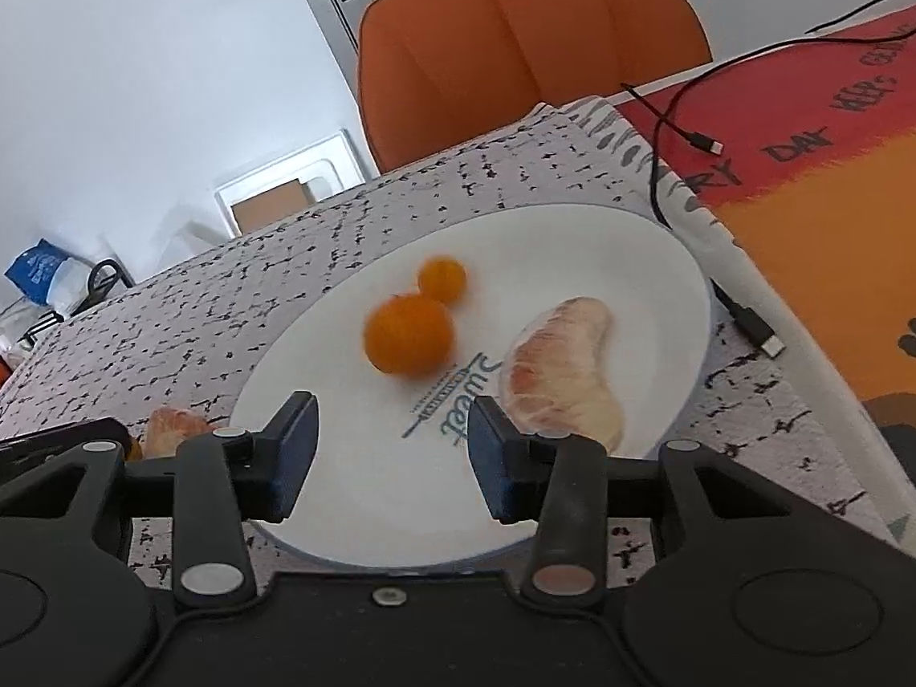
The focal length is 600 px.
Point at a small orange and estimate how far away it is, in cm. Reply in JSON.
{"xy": [410, 329], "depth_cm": 26.2}
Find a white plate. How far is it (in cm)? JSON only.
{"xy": [392, 492], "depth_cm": 22.5}
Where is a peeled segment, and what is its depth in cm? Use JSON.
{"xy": [553, 372], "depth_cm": 21.9}
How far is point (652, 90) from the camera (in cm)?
49.9
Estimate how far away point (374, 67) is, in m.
0.740
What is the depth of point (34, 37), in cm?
162.4
